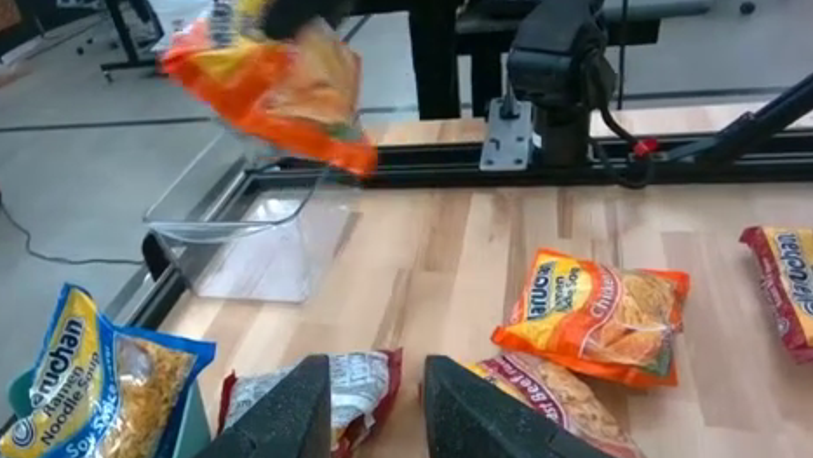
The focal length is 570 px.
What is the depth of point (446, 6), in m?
0.926
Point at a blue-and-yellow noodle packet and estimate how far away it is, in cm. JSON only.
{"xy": [115, 373], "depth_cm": 37.0}
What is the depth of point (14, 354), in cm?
200.6
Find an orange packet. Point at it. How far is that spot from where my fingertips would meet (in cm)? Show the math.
Where the fingertips would meet: at (379, 378), depth ≈ 11.0 cm
Orange packet: at (594, 321), depth ≈ 39.6 cm
Ahead = object depth - fingertip depth = 39.6 - 11.0 = 28.6 cm
Right of the fingertips ≈ 17.9 cm
Down from the fingertips ≈ 1.0 cm
Straight-line distance = sqrt(ahead^2 + right^2 + down^2) = sqrt(28.6^2 + 17.9^2 + 1.0^2) = 33.8 cm
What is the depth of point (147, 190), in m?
2.853
